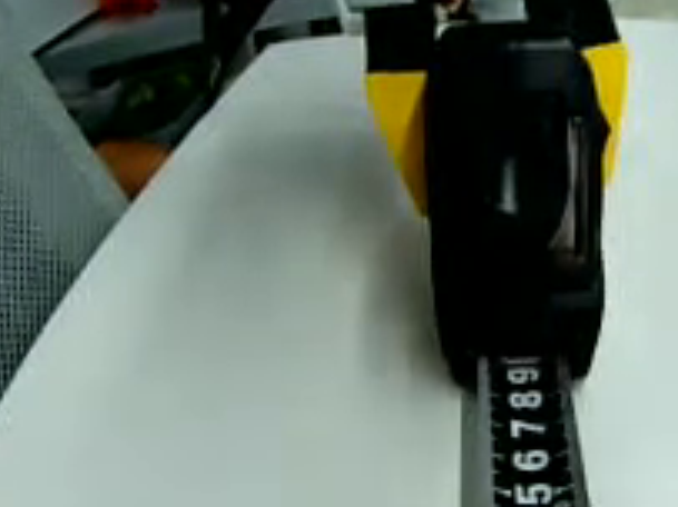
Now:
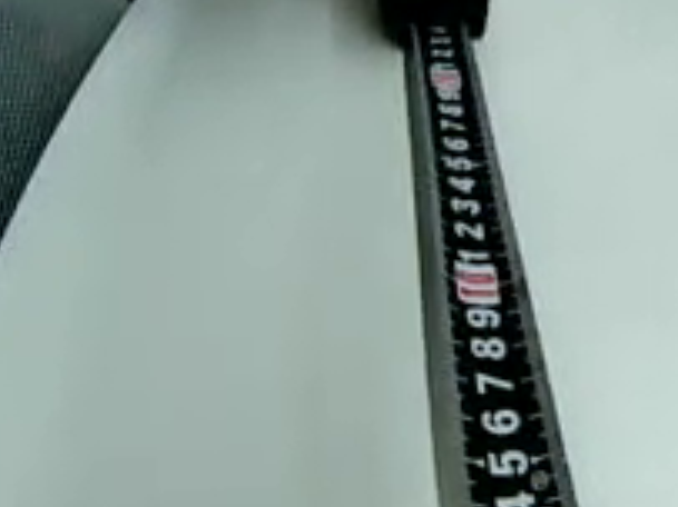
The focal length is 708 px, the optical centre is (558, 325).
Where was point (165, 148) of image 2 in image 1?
[125, 493]
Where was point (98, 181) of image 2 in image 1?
out of view
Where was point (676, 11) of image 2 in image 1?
out of view
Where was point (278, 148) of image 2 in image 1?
out of view
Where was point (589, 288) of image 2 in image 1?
out of view
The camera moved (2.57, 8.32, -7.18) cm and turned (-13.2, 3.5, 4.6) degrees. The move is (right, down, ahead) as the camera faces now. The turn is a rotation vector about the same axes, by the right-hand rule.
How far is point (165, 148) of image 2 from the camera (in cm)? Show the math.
In image 1: (125, 493)
Lens distortion: too large to triangulate
Depth ≈ 22.9 cm
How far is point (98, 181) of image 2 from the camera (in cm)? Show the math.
In image 1: out of view, so can't triangulate
Depth ≈ 21.9 cm
